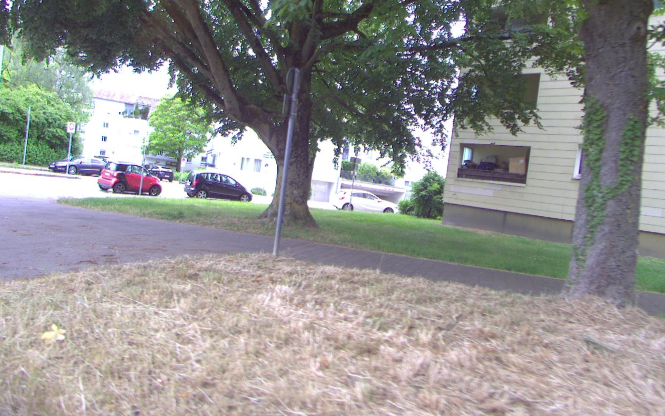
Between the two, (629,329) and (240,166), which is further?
(240,166)

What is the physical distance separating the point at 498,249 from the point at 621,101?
8.32 metres

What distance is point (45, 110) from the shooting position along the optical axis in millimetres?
36704

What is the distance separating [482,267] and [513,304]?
3996 millimetres

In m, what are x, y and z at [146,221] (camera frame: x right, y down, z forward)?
(-4.53, 0.30, 11.58)

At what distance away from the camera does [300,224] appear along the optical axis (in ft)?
40.0

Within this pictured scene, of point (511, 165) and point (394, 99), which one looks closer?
point (394, 99)

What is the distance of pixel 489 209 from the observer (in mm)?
18531

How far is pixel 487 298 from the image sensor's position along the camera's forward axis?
579 cm

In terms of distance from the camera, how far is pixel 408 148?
17337 mm

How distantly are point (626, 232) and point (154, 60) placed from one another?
12223mm

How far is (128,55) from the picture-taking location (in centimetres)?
1361

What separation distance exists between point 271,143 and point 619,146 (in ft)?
29.0

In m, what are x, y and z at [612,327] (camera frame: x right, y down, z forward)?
(2.72, 1.11, 4.71)

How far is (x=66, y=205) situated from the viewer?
1338cm

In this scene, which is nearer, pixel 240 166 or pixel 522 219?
pixel 522 219

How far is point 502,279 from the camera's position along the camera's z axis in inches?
324

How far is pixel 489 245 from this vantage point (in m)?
13.7

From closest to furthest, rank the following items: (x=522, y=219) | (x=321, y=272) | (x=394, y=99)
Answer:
(x=321, y=272), (x=394, y=99), (x=522, y=219)

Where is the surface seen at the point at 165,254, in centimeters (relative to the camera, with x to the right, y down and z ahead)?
(-262, 70, 747)

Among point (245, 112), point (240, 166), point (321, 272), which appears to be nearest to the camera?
point (321, 272)

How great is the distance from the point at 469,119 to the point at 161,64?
998cm

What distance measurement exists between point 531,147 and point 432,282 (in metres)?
14.5
